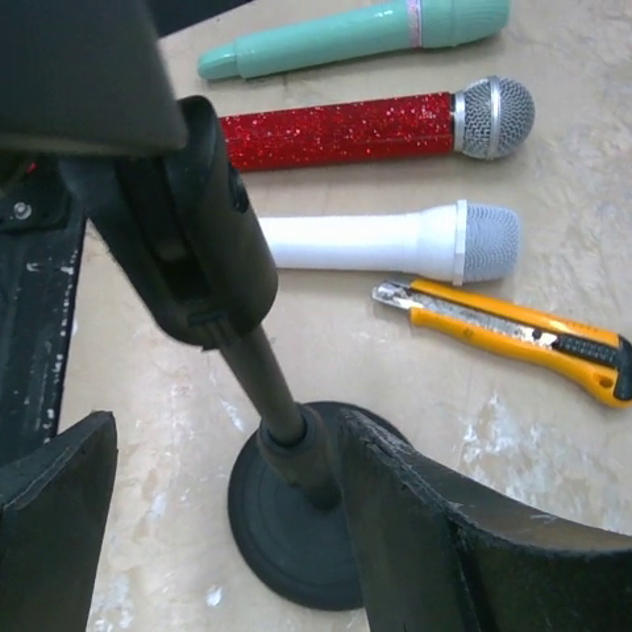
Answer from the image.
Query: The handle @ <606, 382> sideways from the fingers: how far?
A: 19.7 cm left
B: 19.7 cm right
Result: B
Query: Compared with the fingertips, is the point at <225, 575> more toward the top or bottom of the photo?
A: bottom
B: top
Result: A
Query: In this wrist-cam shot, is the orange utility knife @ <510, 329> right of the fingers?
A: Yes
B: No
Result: A
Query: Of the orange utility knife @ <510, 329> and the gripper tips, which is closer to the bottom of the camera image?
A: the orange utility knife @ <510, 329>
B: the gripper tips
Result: B
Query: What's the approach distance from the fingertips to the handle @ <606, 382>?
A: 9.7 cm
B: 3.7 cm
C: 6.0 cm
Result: A
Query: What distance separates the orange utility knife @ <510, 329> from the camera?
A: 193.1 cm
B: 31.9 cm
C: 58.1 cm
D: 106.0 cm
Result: B
